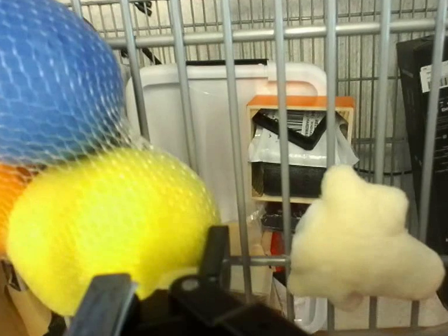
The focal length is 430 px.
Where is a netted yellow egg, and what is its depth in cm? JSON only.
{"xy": [116, 211], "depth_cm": 14.4}
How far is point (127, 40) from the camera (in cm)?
17.5
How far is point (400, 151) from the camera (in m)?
0.825
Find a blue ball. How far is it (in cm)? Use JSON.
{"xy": [9, 81], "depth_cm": 12.7}
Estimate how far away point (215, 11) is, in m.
0.810
